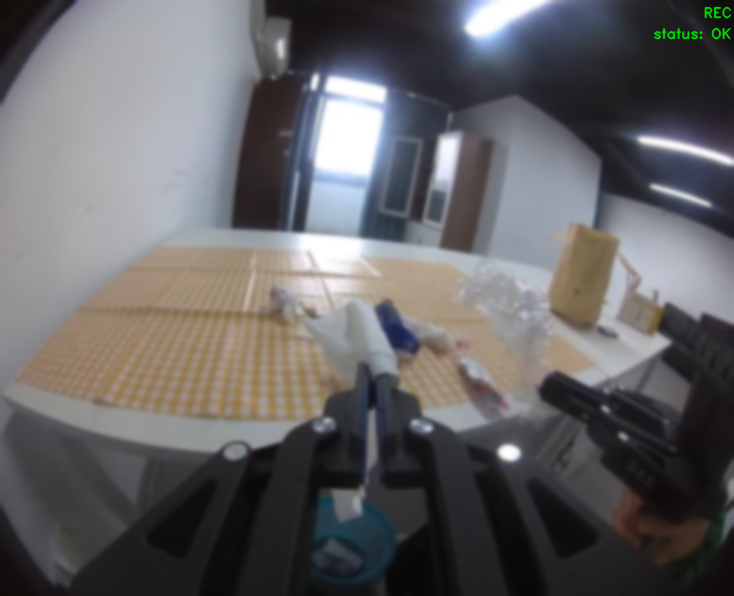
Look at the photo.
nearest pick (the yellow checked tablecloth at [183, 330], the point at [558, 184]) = The yellow checked tablecloth at [183, 330].
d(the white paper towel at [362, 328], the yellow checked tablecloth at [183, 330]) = 40.1 centimetres.
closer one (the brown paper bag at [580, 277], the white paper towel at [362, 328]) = The white paper towel.
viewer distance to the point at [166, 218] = 89.6 centimetres.
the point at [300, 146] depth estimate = 304.9 centimetres.
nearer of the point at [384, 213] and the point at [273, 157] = The point at [273, 157].
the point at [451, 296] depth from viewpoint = 80.9 centimetres.
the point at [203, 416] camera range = 26.2 centimetres.
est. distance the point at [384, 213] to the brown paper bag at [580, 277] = 303.9 centimetres.
